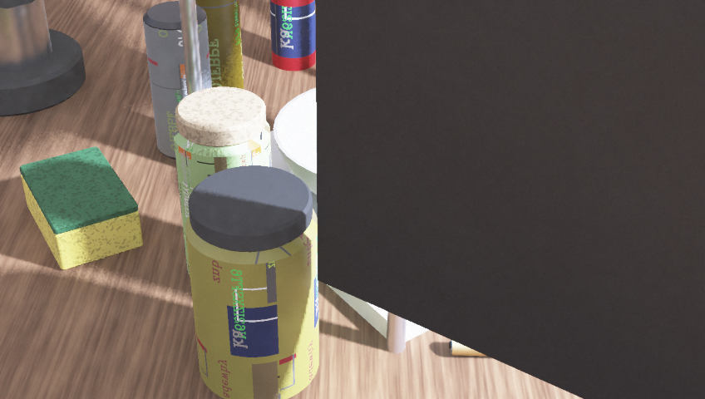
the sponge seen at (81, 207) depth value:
75 cm.
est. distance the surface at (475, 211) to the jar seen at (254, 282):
15 cm.
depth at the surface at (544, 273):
49 cm.
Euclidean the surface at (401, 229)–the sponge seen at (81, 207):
32 cm.
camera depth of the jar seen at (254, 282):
57 cm.
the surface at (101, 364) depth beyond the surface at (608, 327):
19 cm.
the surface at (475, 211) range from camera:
49 cm.
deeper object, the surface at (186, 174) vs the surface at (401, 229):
The surface at (186, 174).
